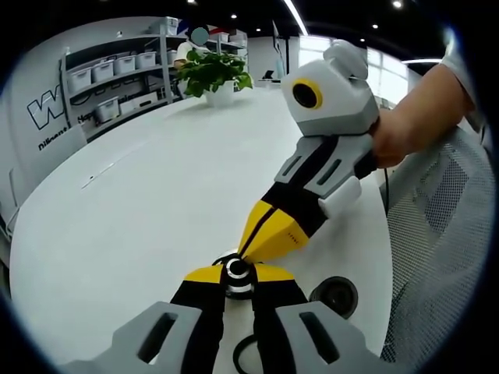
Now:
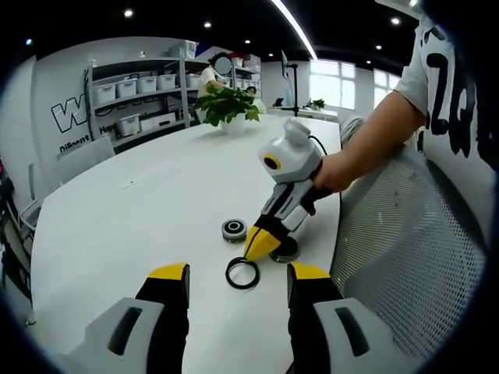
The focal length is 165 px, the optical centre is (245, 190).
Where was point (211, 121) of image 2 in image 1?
[194, 91]
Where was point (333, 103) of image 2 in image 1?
hidden
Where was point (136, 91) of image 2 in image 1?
[113, 73]
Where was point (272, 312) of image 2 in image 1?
out of view
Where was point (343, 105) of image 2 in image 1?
hidden
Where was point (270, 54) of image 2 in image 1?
[258, 30]
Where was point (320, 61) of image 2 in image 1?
[311, 37]
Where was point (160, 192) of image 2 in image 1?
[120, 190]
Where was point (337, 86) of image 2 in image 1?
hidden
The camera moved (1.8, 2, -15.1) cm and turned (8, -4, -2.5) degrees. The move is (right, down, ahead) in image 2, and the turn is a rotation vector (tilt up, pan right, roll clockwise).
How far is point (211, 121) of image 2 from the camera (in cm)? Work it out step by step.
Same point in image 1: (194, 91)
Lens distortion: too large to triangulate
Estimated depth ≈ 86.4 cm
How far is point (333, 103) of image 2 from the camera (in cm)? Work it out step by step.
Same point in image 1: hidden, so can't triangulate
Estimated depth ≈ 409.3 cm
